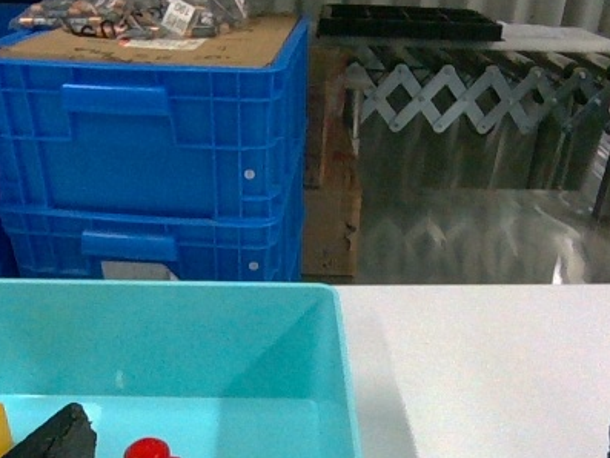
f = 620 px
How far is the surface at 266,172 from the metal scissor-lattice rack at 478,97? -> about 107.7 centimetres
Next: the surface at 312,235 or the metal scissor-lattice rack at 478,97, which is closer to the camera? -> the surface at 312,235
Which would the camera see as farther away: the surface at 475,351 or the surface at 89,192? -> the surface at 89,192
Find the depth of the surface at 444,34. -> about 162.8 centimetres
Check if the surface at 266,172 is closer to camera than the surface at 188,398. Reply YES or NO. -> NO
How far off is the surface at 283,65 from whoever took this picture? -> about 61.5 centimetres
Please estimate how far the surface at 444,34 lies from the surface at 312,235. -> about 80.5 centimetres
